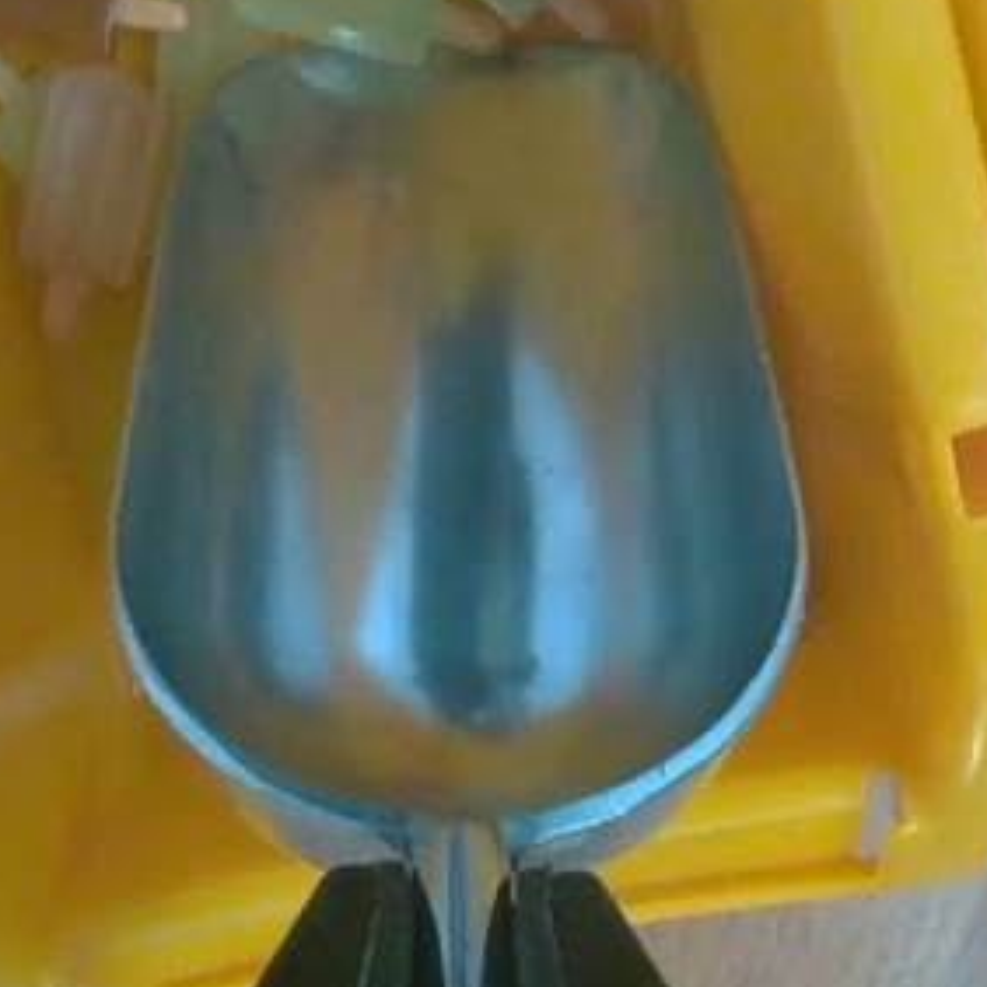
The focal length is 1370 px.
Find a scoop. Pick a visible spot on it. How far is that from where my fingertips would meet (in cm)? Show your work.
Where the fingertips would meet: pixel (465, 952), depth: about 9.5 cm
Scoop: pixel (456, 540), depth: about 11.7 cm
Ahead = object depth - fingertip depth = 11.7 - 9.5 = 2.2 cm
Right of the fingertips: about -0.1 cm
Down from the fingertips: about -2.7 cm
Distance = sqrt(ahead^2 + right^2 + down^2) = sqrt(2.2^2 + (-0.1)^2 + (-2.7)^2) = 3.5 cm
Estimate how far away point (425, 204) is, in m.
0.14
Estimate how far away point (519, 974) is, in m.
0.08
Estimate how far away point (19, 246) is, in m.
0.18
